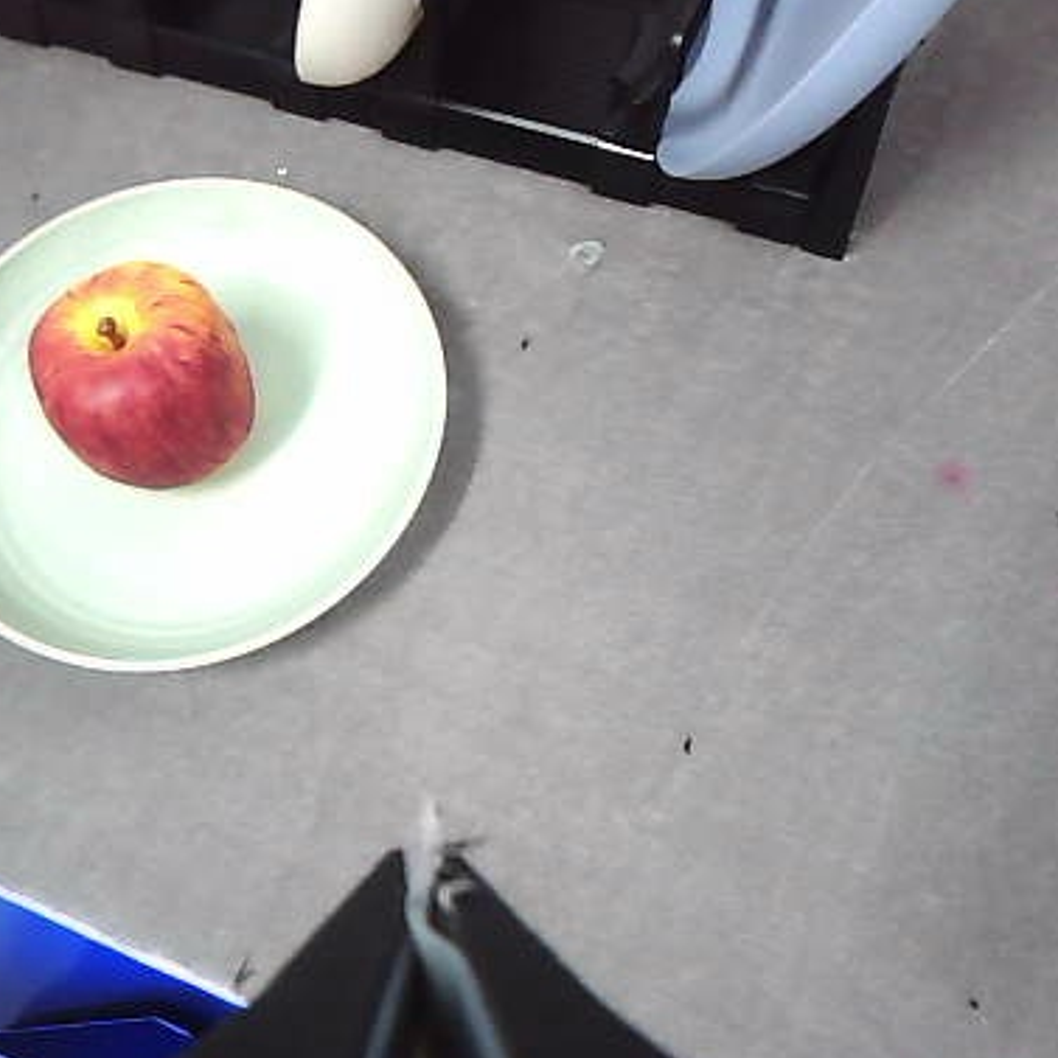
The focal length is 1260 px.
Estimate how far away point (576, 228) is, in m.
0.494
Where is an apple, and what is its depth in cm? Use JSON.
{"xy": [138, 363], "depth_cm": 40.8}
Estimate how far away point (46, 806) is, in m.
0.435
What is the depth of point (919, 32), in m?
0.347
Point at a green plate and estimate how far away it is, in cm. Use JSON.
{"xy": [102, 573], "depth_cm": 45.7}
